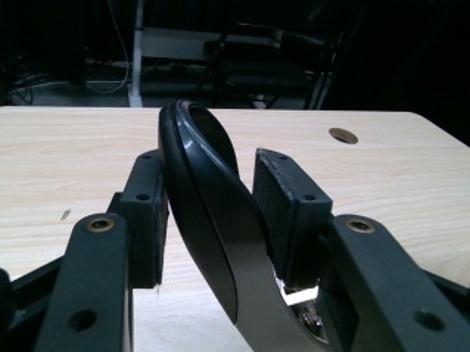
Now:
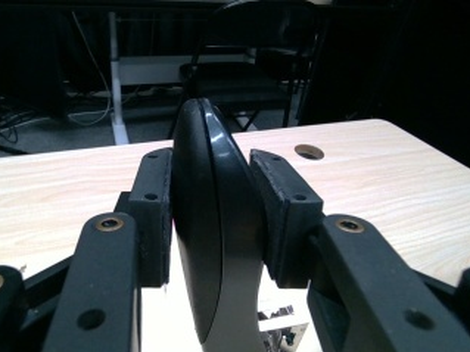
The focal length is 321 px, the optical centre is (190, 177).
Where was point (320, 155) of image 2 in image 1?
[353, 140]
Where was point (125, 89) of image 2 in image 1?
[146, 61]
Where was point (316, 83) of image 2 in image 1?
[341, 74]
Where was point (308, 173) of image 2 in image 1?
[343, 155]
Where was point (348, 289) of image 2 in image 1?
on the gripper
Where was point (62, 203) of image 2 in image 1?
[102, 156]
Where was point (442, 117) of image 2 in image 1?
[467, 121]
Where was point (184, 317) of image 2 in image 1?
hidden
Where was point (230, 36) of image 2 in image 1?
[262, 15]
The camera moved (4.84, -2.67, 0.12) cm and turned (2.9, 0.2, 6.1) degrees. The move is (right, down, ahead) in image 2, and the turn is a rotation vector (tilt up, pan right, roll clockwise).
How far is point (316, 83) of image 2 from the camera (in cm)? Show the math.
Match in image 1: (341, 74)
Lens distortion: small
Without the rotation = (341, 74) rotated by (-2.9, -0.2, -6.1) degrees = (327, 77)
Shift in x = 327 - 316 = 11 px
Pixels from centre = 327 - 190 = 137 px
Depth = (focal length * move right - pixels from centre * move ahead) / shift = (321 * 4.84 - 137 * 0.12) / 11 = (1553.64 - 16.44) / 11 = 1537.2 / 11 = 139.7 cm
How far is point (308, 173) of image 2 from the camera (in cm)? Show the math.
Match in image 1: (343, 155)
Lens distortion: small
Without the rotation = (343, 155) rotated by (-2.9, -0.2, -6.1) degrees = (339, 155)
Shift in x = 339 - 308 = 31 px
Pixels from centre = 339 - 190 = 149 px
Depth = (focal length * move right - pixels from centre * move ahead) / shift = (321 * 4.84 - 149 * 0.12) / 31 = (1553.64 - 17.88) / 31 = 1535.76 / 31 = 49.5 cm
